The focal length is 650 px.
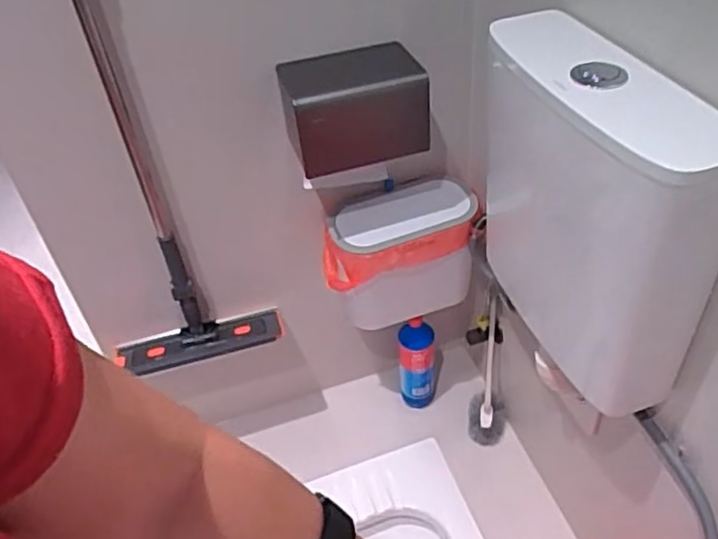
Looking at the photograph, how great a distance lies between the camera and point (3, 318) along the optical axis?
0.730ft

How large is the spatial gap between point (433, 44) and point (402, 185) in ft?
0.99

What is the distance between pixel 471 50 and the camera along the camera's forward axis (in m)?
0.92

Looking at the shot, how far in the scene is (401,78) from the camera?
91.2cm

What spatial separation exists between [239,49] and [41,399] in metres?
1.00

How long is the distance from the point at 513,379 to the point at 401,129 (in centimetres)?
64.0

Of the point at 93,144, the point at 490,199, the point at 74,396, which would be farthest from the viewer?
the point at 490,199

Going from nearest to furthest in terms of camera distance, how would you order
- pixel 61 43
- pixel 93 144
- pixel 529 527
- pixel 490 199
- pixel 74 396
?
pixel 74 396 < pixel 61 43 < pixel 93 144 < pixel 490 199 < pixel 529 527

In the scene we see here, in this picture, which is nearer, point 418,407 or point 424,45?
point 424,45

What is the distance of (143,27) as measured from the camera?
47.57 inches

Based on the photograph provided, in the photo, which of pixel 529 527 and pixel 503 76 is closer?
pixel 503 76

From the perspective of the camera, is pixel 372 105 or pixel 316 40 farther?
pixel 316 40

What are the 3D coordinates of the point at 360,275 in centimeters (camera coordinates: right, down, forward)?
(0.4, 1.1, 112.6)

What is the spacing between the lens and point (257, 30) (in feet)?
3.46

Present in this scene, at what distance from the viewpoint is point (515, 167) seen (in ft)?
3.56

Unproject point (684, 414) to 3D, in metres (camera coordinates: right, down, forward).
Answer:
(0.397, 0.177, 0.772)

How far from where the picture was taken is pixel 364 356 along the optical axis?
58.81 inches

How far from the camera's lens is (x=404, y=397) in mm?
1446

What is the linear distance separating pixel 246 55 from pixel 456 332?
666mm

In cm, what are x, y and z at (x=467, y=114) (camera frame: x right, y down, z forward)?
(17.8, -25.2, 104.1)

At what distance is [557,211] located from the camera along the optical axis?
111.7 cm

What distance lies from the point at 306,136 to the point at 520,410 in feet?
2.46

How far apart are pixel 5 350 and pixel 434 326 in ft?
3.67
